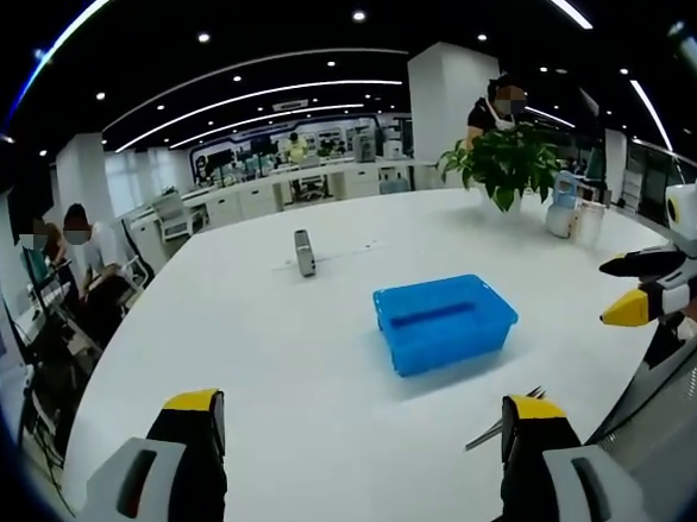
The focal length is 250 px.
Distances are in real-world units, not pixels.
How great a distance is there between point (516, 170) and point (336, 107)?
17.270 ft

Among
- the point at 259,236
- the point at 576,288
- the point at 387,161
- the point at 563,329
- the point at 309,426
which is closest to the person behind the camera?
the point at 309,426

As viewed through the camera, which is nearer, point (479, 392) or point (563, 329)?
point (479, 392)

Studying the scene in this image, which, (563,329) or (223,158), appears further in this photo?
(223,158)

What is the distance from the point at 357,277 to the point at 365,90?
214.64 inches

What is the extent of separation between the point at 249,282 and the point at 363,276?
0.259 meters

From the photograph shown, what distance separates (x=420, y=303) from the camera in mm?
360

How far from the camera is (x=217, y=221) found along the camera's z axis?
8.050 feet

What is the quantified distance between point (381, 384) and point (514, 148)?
0.671 meters

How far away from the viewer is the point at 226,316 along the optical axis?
0.423m

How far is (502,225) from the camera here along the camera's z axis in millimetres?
664

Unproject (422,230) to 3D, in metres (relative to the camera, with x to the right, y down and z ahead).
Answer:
(0.211, -0.089, 0.687)

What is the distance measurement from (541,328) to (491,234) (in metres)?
0.384

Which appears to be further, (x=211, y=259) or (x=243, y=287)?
(x=211, y=259)

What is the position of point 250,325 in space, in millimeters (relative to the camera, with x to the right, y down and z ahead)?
(-170, 108, 395)

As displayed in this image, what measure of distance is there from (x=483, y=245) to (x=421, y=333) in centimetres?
35.9

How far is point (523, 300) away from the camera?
1.157 ft

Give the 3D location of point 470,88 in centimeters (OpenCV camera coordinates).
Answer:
(139.7, -208.1, 218.2)

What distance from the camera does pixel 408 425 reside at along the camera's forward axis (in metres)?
0.212

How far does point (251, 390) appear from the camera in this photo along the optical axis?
27.3 cm

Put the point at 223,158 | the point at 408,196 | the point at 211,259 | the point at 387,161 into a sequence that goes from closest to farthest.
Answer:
the point at 211,259 → the point at 408,196 → the point at 387,161 → the point at 223,158

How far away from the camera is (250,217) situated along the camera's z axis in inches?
99.38

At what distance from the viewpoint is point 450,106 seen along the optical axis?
2.312m
